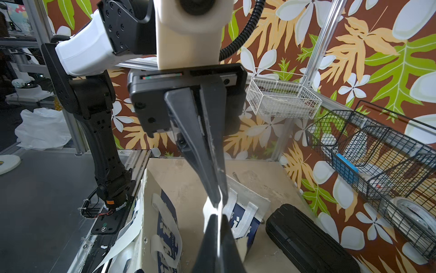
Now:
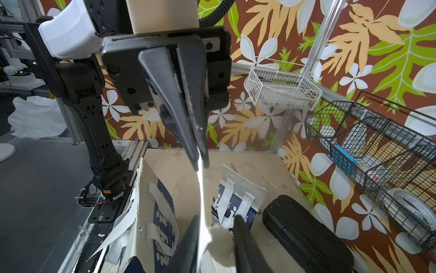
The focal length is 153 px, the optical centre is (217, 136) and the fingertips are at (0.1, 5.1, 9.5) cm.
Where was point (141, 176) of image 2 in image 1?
[145, 188]
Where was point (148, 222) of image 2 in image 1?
[152, 234]
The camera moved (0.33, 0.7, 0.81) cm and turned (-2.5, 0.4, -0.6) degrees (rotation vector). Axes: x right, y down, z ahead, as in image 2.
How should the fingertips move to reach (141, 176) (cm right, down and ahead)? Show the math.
Same point in image 1: (145, 188)
Lens distortion: small
With the camera's turn undone = (145, 188) rotated by (2.5, -0.4, 0.6) degrees = (144, 180)
Disparity in y = 180 - 176 = 4 px, too small to triangulate
Depth by eye ≈ 31.2 cm
Right of the camera ≈ -15.5 cm
Down from the camera ≈ 7.7 cm
From the fingertips = (right, down, depth) - fingertips = (-15.5, 7.7, 31.2) - (0.1, 5.1, 9.5) = (-15.6, 2.6, 21.7) cm
Would closing now pinch that exact spot? no
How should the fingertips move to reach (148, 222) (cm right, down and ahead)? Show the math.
Same point in image 1: (152, 234)
Lens distortion: small
With the camera's turn undone = (152, 234) rotated by (2.5, -0.4, 0.6) degrees = (151, 224)
Disparity in x = 151 - 148 = 3 px, too small to triangulate
Depth by eye ≈ 28.7 cm
Right of the camera ≈ -12.9 cm
Down from the camera ≈ 15.2 cm
From the fingertips = (right, down, depth) - fingertips = (-12.9, 15.2, 28.7) - (0.1, 5.1, 9.5) = (-13.0, 10.1, 19.2) cm
Would closing now pinch that exact spot? no
